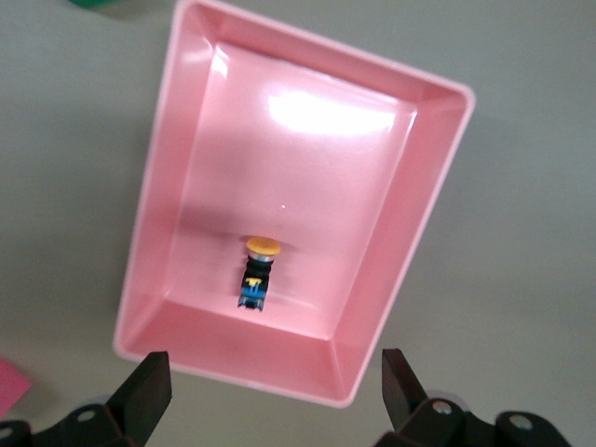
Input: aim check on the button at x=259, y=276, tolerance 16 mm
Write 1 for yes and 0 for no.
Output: 0
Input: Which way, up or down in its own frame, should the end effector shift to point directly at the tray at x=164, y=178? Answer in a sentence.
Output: In the gripper's own frame, pointing straight at the tray at x=164, y=178 requires the gripper to move up.
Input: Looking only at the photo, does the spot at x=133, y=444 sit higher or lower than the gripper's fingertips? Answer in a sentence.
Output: In the photo, the spot at x=133, y=444 appears lower than the gripper's fingertips.
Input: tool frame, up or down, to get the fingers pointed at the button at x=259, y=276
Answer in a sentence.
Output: In the gripper's frame, pointing straight at the button at x=259, y=276 requires the gripper to move down.
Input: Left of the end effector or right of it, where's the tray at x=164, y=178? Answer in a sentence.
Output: To bring the tool in line with the tray at x=164, y=178, nudge it left.
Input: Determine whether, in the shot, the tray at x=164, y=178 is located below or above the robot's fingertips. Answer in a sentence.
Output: The tray at x=164, y=178 appears above the robot's fingertips in the shot.
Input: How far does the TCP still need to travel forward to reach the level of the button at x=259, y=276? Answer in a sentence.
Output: The fingertips would draw level with the button at x=259, y=276 after a forward move of 22.8 cm.
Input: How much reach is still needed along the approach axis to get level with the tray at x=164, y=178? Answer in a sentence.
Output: Moving straight along its axis, the tool tip reaches the level of the tray at x=164, y=178 after 18.7 cm.
